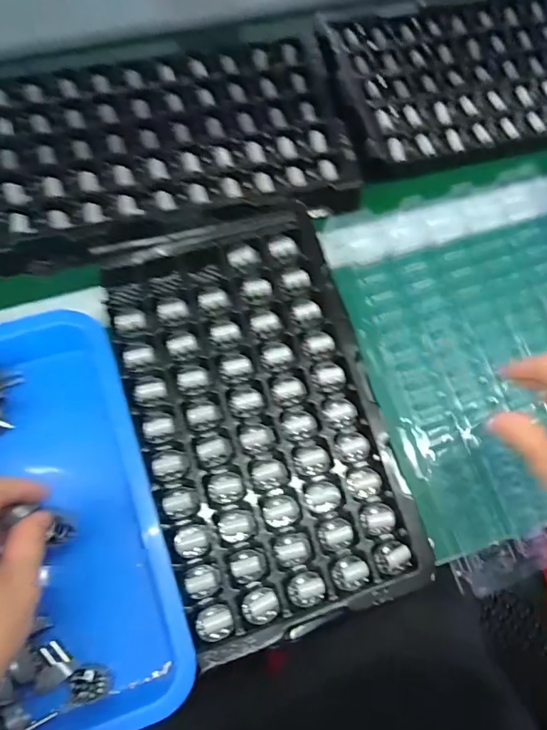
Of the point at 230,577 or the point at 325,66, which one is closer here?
the point at 230,577

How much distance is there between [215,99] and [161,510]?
0.424m

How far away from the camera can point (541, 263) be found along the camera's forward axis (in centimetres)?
44.5

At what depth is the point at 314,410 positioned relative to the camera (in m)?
0.385

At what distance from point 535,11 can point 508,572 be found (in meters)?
0.637

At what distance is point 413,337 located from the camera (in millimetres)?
423

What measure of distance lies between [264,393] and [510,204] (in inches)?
12.58

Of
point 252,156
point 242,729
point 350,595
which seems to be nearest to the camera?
point 350,595

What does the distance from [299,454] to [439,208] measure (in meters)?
0.288

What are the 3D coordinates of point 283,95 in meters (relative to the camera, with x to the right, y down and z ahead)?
(0.018, -0.271, 0.534)

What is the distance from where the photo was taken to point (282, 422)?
0.386 metres

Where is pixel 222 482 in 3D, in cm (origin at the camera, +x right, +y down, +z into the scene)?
(-4.0, 10.1, 37.4)

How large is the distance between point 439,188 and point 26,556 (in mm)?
476

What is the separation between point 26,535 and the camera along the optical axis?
304mm

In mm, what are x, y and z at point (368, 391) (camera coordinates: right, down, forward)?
(87, 27, 397)

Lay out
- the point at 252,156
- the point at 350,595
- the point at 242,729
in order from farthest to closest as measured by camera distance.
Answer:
the point at 252,156
the point at 242,729
the point at 350,595

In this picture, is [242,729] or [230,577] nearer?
[230,577]

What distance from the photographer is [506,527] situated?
0.353m

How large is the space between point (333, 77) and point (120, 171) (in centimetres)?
24.1

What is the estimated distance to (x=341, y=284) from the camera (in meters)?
0.446

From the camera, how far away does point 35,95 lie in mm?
552

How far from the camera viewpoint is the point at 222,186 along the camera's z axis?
1.623 feet
